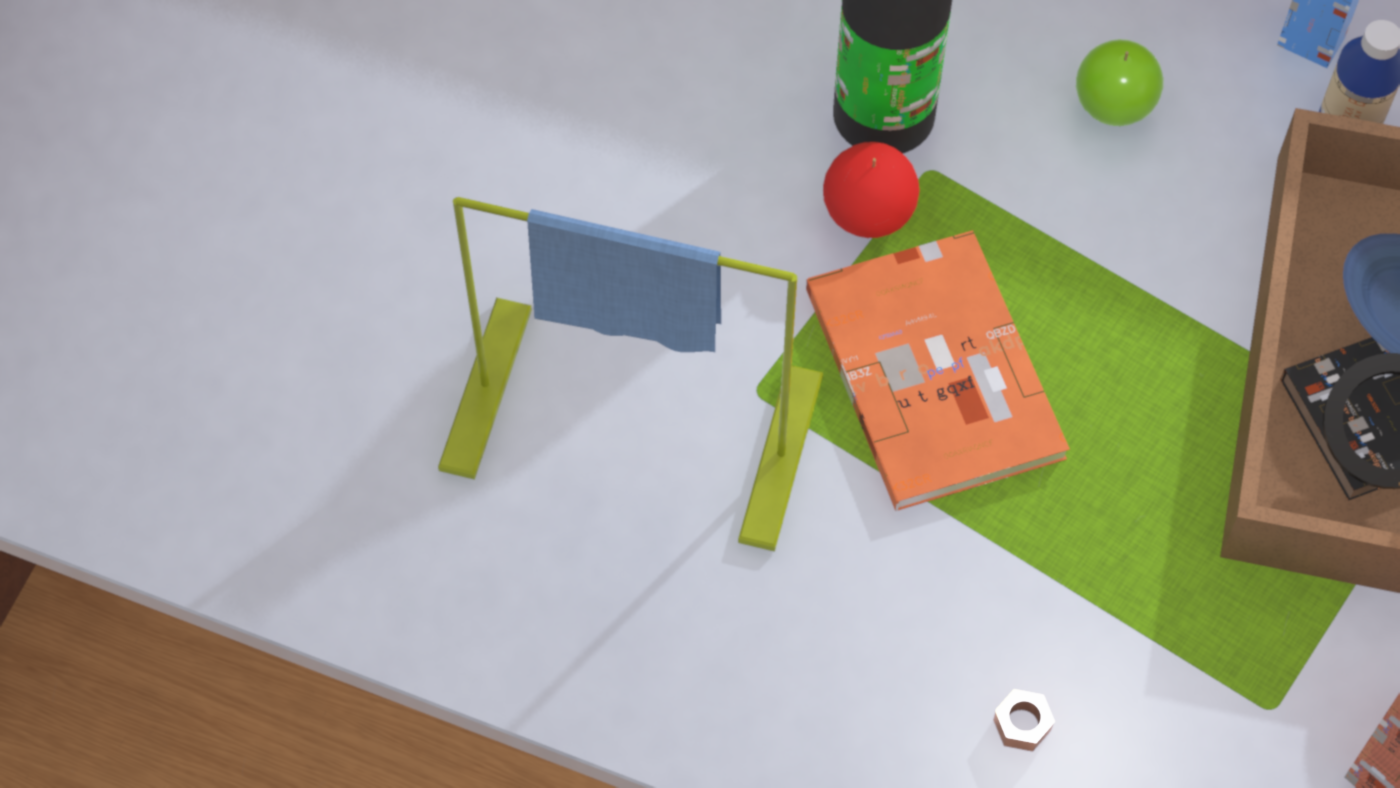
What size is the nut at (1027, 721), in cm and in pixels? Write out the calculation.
Real span: about 4.3 cm
Endpoints: (995, 715), (1052, 726)
Span in pixels = sqrt((1052 - 995)^2 + (726 - 715)^2) = 58 px
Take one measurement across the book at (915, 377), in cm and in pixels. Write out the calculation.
Real span: about 14.8 cm
Endpoints: (852, 403), (1018, 336)
Span in pixels = sqrt((1018 - 852)^2 + (403 - 336)^2) = 179 px
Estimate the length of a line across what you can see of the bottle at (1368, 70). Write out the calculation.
Real span: about 9.0 cm
Endpoints: (1351, 117), (1388, 21)
Span in pixels = sqrt((1388 - 1351)^2 + (117 - 21)^2) = 103 px
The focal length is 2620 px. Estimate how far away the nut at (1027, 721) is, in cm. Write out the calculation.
Depth = focal length * real span / span in pixels = 2620 * 4.3 / 58 = 194.2 cm
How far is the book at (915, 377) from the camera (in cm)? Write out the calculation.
Depth = focal length * real span / span in pixels = 2620 * 14.8 / 179 = 216.6 cm
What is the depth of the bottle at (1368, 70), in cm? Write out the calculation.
Depth = focal length * real span / span in pixels = 2620 * 9.0 / 103 = 228.9 cm
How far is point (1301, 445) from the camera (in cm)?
208.9
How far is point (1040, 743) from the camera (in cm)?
197.6
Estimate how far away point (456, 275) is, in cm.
216.5
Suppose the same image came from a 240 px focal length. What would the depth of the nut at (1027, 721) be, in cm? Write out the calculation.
Depth = focal length * real span / span in pixels = 240 * 4.3 / 58 = 17.8 cm
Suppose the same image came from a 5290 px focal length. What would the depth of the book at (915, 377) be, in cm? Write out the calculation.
Depth = focal length * real span / span in pixels = 5290 * 14.8 / 179 = 437.4 cm
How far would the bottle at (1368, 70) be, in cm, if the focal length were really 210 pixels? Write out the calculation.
Depth = focal length * real span / span in pixels = 210 * 9.0 / 103 = 18.3 cm
